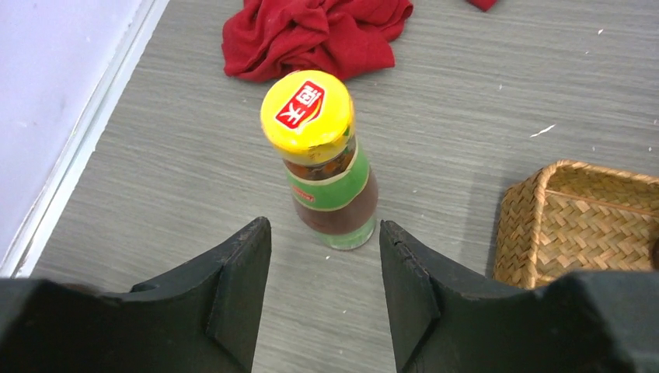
Work out which of the yellow-capped sauce bottle at pixel 326,175 and the surface at 151,301 is closer to the camera. Use a full sentence.
Answer:
Looking at the yellow-capped sauce bottle at pixel 326,175 and the surface at 151,301, the camera sits closer to the surface at 151,301.
What's the distance to the surface at 439,127 from the camera position? Use a full sentence.
Answer:
The z-distance from the camera to the surface at 439,127 is 30.8 cm.
I'd like to know which is nearer the camera: the surface at 99,40 or the surface at 238,212. Use a full sentence.
Answer:
Between the surface at 238,212 and the surface at 99,40, the nearer to the camera turns out to be the surface at 238,212.
How far off is the surface at 110,209 from whoever took this picture? Use a full sentence.
Answer:
Along the camera's viewing axis, the surface at 110,209 is 32.4 cm out.
For this image, is the camera closer to the surface at 473,207 or not, when compared with the surface at 448,25?
Answer:
yes
